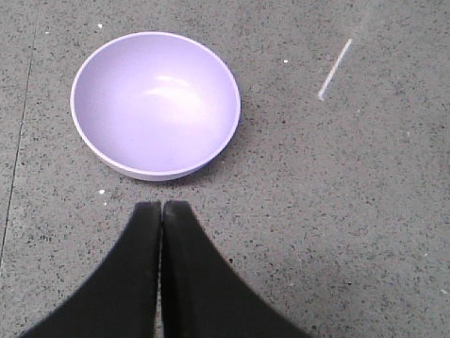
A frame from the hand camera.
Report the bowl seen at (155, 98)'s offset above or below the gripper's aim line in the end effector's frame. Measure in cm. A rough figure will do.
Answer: 6 cm down
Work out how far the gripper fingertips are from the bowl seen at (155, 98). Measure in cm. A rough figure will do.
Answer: 30 cm
